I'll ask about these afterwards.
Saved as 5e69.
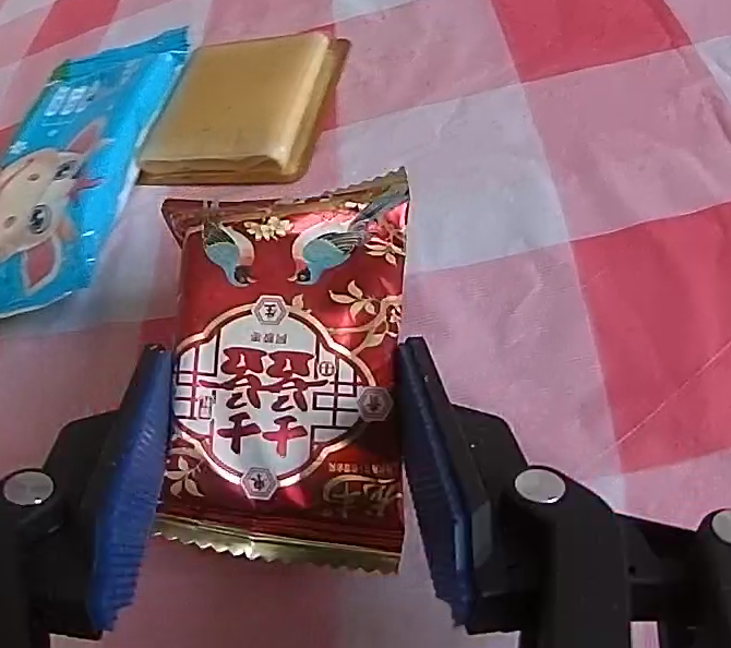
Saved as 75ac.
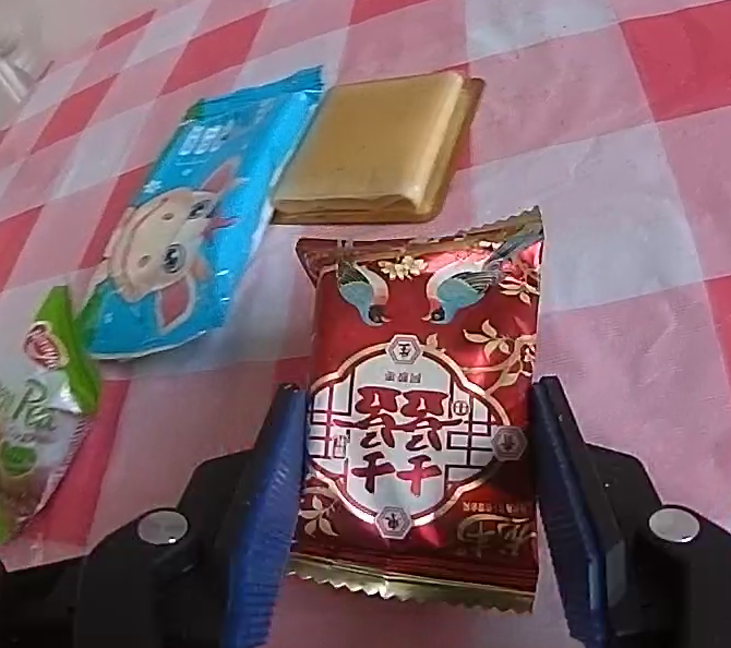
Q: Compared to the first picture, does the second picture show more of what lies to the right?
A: no
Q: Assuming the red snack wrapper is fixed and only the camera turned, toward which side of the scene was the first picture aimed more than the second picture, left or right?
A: right
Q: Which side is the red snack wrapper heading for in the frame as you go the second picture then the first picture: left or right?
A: left
